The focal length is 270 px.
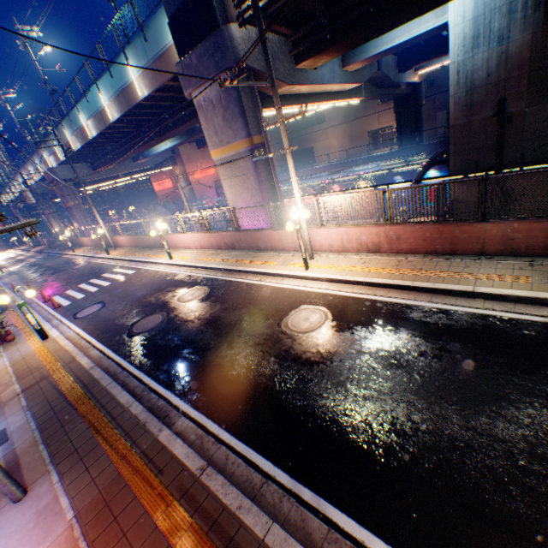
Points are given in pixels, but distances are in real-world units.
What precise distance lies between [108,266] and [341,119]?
4738 centimetres

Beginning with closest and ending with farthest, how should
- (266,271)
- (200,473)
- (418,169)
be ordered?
1. (200,473)
2. (266,271)
3. (418,169)

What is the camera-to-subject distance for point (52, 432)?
19.6 feet

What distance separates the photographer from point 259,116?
42.8 ft

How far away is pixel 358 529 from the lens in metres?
3.39

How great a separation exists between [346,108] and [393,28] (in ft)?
135

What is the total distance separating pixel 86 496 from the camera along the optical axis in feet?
14.7

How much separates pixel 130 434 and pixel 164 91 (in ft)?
64.8

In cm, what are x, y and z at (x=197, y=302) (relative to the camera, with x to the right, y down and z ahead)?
(-298, 112, 1066)

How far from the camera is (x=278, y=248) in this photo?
1284 centimetres

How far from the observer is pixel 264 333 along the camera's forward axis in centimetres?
766

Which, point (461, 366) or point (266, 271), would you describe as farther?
point (266, 271)

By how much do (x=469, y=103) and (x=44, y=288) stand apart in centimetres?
2917

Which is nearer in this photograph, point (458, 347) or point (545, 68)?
point (458, 347)

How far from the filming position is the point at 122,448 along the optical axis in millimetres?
5121

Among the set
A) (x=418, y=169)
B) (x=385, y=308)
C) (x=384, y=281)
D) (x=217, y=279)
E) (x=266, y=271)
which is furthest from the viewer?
(x=418, y=169)

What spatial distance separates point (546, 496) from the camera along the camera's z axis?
3229 mm

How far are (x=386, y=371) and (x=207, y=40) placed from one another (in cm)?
1447

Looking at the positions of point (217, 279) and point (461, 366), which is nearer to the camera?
point (461, 366)

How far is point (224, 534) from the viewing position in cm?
352

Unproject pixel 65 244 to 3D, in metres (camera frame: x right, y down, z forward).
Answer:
(-30.03, -4.26, 39.47)

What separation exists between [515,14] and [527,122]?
4.71 metres

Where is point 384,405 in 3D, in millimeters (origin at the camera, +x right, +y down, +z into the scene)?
(1923, 2297, 4789)
